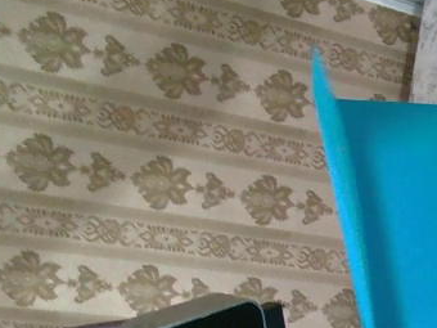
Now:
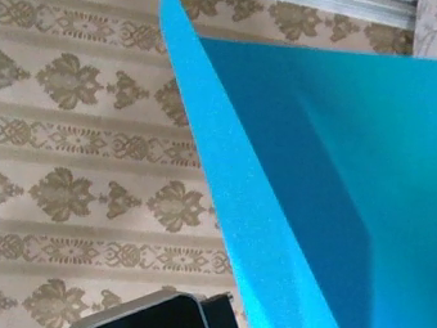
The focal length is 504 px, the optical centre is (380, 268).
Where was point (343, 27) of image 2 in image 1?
[347, 8]
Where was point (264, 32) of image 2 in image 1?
[264, 6]
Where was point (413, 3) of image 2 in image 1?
out of view
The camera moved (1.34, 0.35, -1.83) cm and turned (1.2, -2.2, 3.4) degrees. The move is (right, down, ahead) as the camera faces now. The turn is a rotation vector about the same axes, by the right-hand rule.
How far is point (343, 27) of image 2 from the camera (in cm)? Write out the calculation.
Match in image 1: (347, 8)
Lens distortion: small
Corrected for the turn = (347, 8) rotated by (-1.2, 2.2, -3.4) degrees = (352, 24)
Shift in x = 352 - 343 = 9 px, too small to triangulate
Depth ~ 71.8 cm
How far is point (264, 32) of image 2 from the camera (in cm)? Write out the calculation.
Match in image 1: (264, 6)
Lens distortion: small
Corrected for the turn = (264, 6) rotated by (-1.2, 2.2, -3.4) degrees = (271, 28)
Shift in x = 271 - 264 = 7 px, too small to triangulate
Depth ~ 68.7 cm
